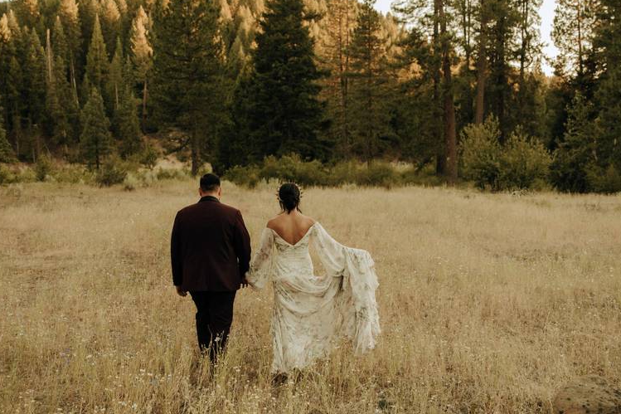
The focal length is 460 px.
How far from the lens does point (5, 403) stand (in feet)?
14.3

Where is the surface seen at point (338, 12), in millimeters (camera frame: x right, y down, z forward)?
(2867, -19596, 46174)

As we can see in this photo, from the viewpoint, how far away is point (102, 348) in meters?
5.68

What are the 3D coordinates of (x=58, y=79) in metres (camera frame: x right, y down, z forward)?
(-36.33, -18.40, 67.05)

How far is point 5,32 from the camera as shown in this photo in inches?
2688

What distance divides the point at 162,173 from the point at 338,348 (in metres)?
29.2

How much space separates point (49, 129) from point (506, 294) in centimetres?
7243

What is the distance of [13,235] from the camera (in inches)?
523

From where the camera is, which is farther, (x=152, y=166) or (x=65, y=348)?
(x=152, y=166)

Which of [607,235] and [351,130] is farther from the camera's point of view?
[351,130]

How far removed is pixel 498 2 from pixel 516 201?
15.8 metres

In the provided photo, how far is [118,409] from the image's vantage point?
13.1ft

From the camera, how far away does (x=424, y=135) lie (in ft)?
115

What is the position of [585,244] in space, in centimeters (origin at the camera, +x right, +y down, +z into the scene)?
(721, 98, 1173)

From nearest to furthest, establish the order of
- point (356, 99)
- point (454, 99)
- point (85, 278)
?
point (85, 278)
point (454, 99)
point (356, 99)

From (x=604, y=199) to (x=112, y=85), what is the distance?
2800 inches

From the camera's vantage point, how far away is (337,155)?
48.1 meters

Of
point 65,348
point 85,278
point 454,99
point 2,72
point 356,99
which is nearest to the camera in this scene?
point 65,348

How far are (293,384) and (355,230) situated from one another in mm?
9065

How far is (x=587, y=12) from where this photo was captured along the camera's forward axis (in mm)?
33156

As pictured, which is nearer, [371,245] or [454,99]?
[371,245]

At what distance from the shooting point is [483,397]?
4599mm

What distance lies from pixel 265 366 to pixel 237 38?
75.4 m
